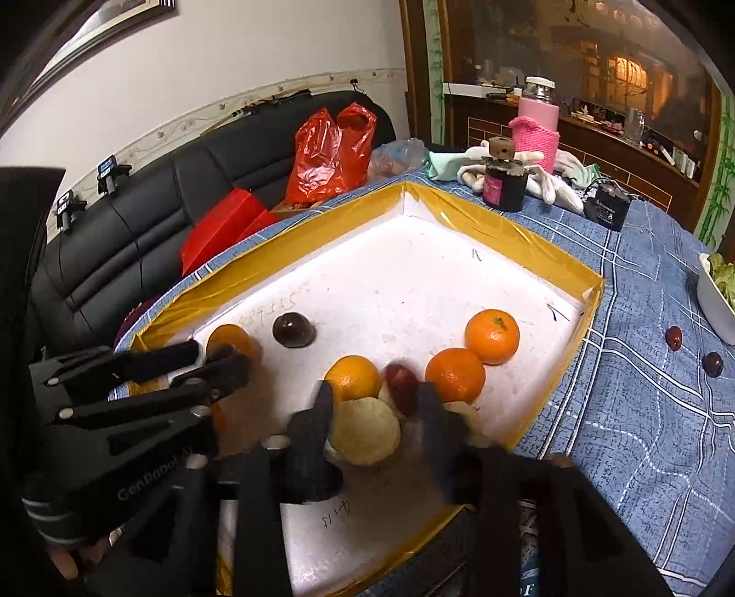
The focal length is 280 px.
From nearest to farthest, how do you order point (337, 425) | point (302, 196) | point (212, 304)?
point (337, 425), point (212, 304), point (302, 196)

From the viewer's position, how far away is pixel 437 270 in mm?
239

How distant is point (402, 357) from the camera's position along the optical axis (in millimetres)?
185

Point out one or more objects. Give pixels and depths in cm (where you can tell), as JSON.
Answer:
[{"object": "dark pot", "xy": [503, 184], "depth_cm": 28.7}, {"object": "pink jar", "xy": [538, 124], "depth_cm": 29.5}, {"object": "white bowl", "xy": [715, 303]}, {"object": "pale yellow fruit", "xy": [365, 432], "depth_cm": 12.3}]

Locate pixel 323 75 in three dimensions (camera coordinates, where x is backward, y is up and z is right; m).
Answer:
(-1.030, 1.220, -0.259)

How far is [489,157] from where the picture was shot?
11.94 inches

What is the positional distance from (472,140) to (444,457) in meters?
1.435

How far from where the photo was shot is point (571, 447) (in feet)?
0.414

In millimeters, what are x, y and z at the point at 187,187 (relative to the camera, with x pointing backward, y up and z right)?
(-757, 450, -657)

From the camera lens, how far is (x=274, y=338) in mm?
204

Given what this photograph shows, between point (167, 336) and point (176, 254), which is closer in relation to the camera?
point (167, 336)

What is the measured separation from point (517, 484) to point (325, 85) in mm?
1613

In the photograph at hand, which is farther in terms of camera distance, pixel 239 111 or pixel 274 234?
pixel 239 111

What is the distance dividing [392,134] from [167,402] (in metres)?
1.535

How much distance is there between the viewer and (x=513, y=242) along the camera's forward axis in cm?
22.4

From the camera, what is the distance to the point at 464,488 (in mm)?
62

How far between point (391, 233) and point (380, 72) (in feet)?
5.308

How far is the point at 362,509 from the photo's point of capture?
12.3 centimetres
